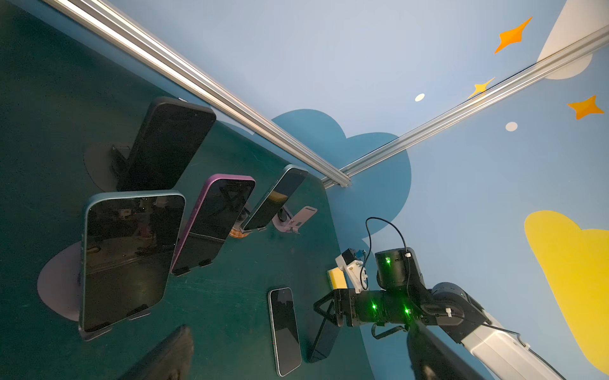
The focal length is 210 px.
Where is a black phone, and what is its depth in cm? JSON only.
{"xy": [176, 125], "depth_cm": 22.4}
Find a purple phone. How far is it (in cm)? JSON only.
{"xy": [227, 190], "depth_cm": 24.0}
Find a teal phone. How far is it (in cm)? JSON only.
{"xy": [132, 220], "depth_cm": 17.1}
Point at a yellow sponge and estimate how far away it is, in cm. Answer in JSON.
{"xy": [333, 277], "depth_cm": 64.1}
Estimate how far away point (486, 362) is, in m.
0.303
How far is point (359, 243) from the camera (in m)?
0.790
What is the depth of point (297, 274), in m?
0.537
